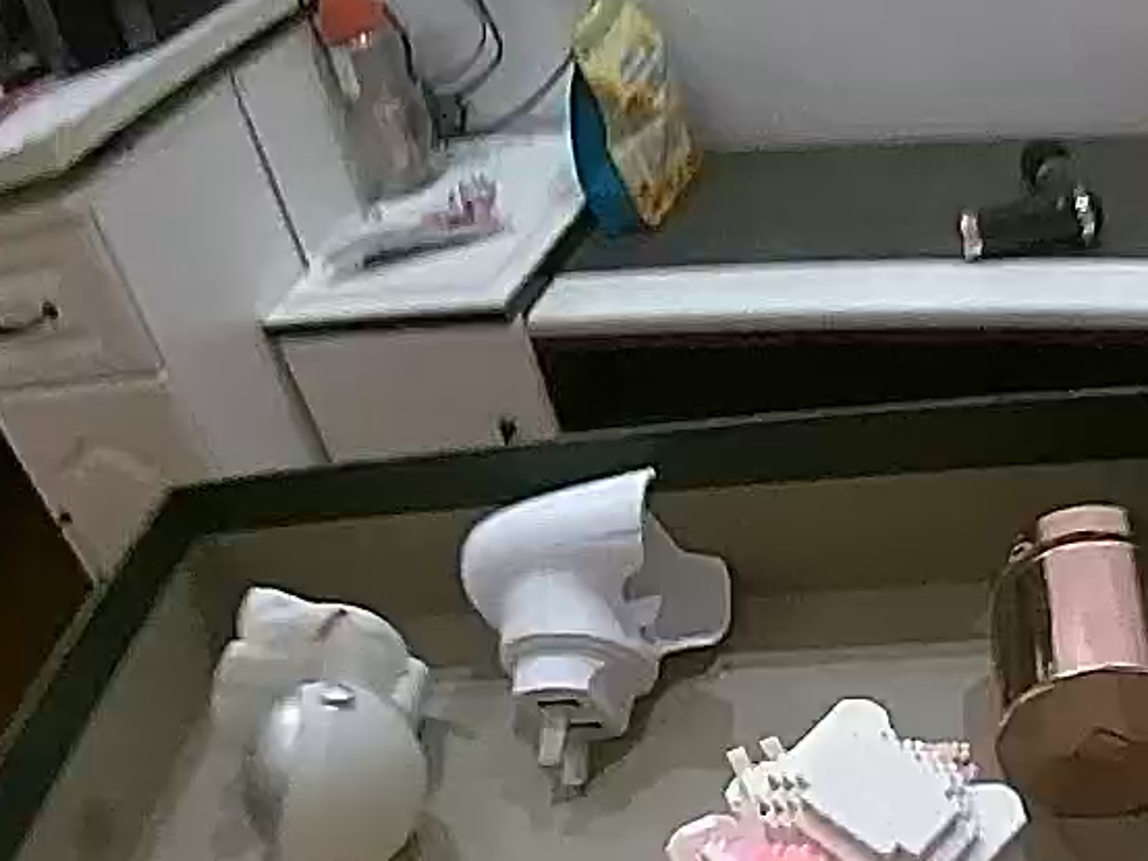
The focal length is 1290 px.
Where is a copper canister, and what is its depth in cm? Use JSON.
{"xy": [1103, 720], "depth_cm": 24.7}
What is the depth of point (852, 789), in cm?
22.0
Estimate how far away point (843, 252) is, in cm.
115.0
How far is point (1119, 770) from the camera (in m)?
0.257
